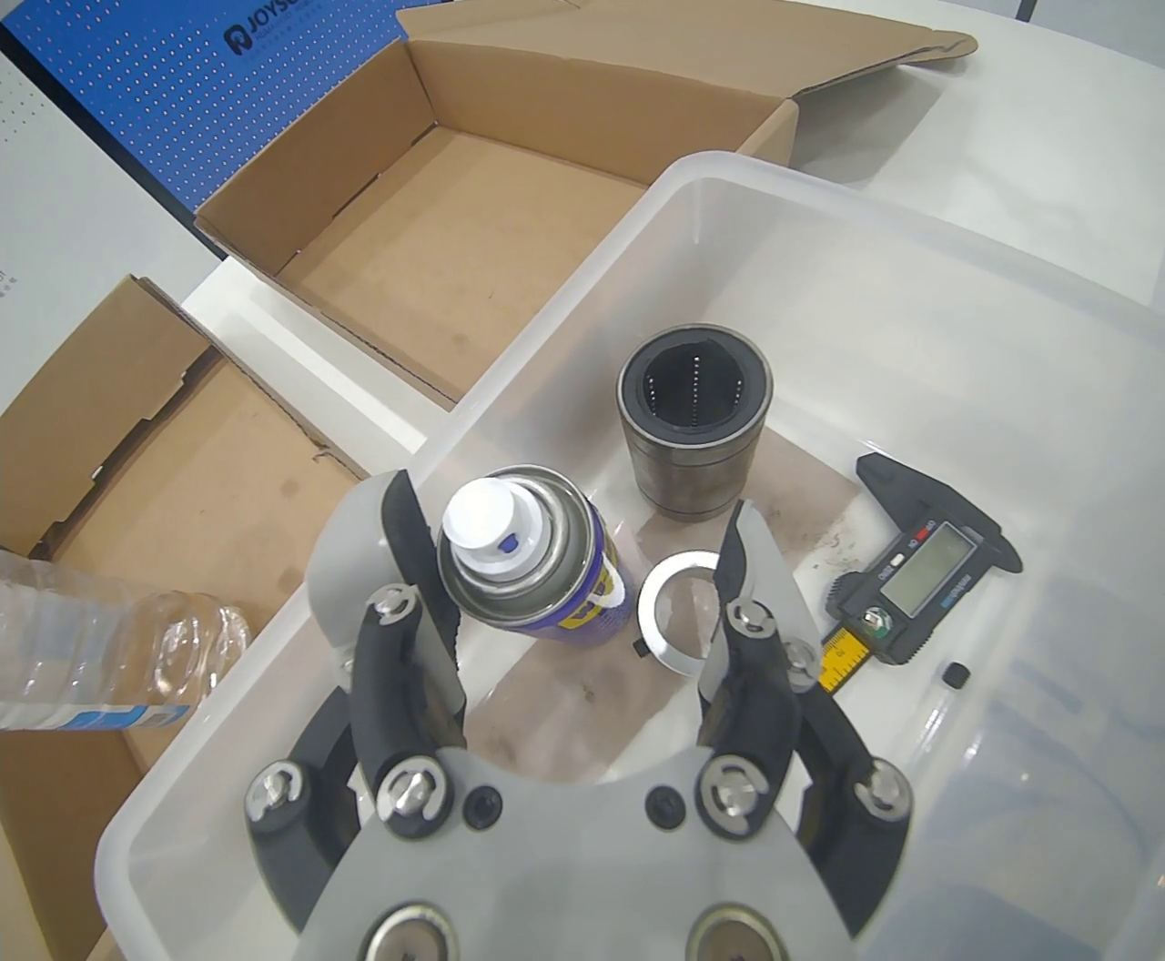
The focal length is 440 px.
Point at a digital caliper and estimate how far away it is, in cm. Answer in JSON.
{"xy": [919, 573], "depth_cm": 15.9}
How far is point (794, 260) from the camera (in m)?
0.153
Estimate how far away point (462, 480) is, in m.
0.141
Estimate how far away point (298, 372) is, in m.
0.296
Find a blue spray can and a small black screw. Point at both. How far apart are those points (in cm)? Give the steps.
Blue spray can: at (537, 565), depth ≈ 10.3 cm
Small black screw: at (952, 676), depth ≈ 15.4 cm
Gap across the image ≈ 15.8 cm
Depth gap = 15.4 - 10.3 = 5.1 cm
Straight-line distance = √(gap across the image² + depth gap²) = √(15.8² + 5.1²) = 16.6 cm
